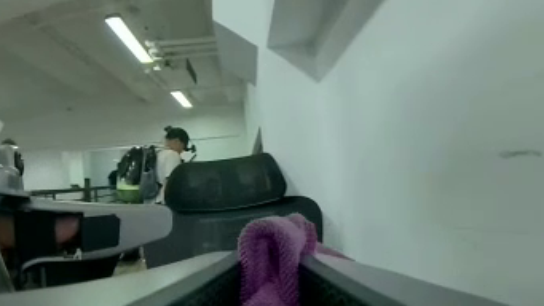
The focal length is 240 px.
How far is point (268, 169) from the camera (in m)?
0.76
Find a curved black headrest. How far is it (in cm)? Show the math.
Position in the image: (238, 182)
Edge pixels: (166, 191), (283, 177)
Size in the image = sqrt((283 - 166)^2 + (191 - 177)^2) = 118 px
Actual size ≈ 37.8 cm
Depth = focal length * actual size / size in the image = 240 * 37.8 / 118 = 76.9 cm
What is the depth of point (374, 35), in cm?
47.1
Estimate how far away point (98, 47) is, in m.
3.50
